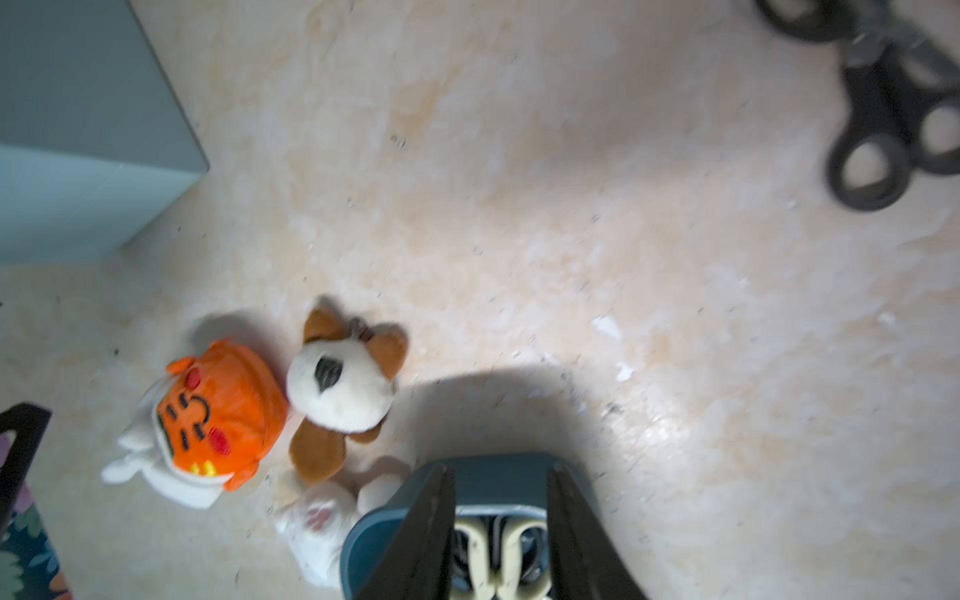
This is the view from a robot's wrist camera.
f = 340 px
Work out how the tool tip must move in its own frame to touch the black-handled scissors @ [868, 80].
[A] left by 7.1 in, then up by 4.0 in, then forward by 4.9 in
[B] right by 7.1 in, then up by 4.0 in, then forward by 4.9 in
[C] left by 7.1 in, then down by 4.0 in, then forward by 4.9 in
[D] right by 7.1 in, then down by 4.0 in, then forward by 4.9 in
[B] right by 7.1 in, then up by 4.0 in, then forward by 4.9 in
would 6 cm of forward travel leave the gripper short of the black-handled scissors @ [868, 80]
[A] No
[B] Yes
[B] Yes
